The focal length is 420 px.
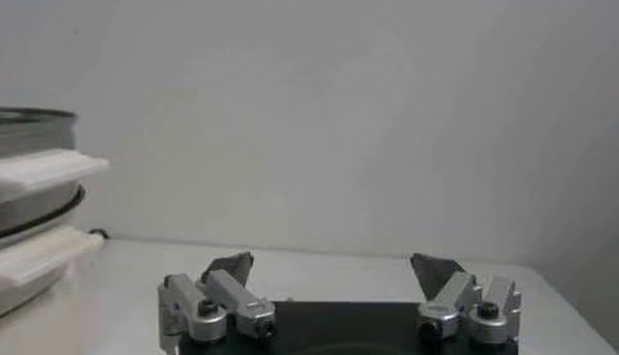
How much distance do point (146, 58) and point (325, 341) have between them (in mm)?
594

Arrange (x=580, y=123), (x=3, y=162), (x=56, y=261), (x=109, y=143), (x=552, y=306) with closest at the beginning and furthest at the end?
(x=3, y=162)
(x=56, y=261)
(x=552, y=306)
(x=580, y=123)
(x=109, y=143)

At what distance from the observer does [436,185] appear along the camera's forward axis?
0.61 metres

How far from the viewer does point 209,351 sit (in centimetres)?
13.9

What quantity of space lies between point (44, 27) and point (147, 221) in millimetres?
338

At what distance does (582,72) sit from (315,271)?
17.71 inches

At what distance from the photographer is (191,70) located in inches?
24.57

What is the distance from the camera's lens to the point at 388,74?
1.927 feet

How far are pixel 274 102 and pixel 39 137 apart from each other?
1.163 feet

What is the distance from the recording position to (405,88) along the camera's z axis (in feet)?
1.93

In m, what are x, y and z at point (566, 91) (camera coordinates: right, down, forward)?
(0.349, -0.118, 0.563)

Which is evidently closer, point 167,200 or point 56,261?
point 56,261

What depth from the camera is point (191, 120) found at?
0.64m

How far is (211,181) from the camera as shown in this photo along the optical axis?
2.138 ft

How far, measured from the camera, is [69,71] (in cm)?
65.1

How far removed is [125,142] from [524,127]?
58.9 cm

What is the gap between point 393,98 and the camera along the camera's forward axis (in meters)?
0.59

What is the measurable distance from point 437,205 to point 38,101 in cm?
64.1

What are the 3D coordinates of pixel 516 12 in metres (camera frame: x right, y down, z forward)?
(0.275, -0.220, 0.550)

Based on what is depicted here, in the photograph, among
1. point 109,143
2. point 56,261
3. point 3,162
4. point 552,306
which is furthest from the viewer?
point 109,143

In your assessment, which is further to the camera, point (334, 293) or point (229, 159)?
point (229, 159)

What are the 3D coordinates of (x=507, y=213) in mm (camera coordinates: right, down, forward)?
(286, 52, 609)
